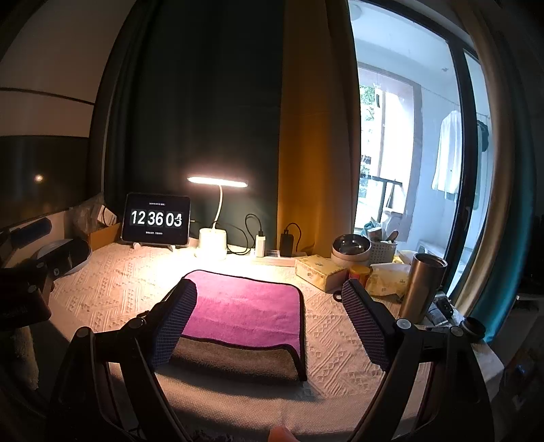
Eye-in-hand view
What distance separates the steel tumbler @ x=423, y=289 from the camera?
Along the camera's viewing axis, the steel tumbler @ x=423, y=289 is 341 millimetres out.

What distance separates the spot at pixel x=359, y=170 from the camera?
Along the camera's viewing axis, the spot at pixel x=359, y=170 is 611 millimetres out.

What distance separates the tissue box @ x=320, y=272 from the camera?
Along the camera's viewing axis, the tissue box @ x=320, y=272 is 519 millimetres out.

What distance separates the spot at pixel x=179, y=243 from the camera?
Along the camera's viewing axis, the spot at pixel x=179, y=243 is 663 millimetres out.

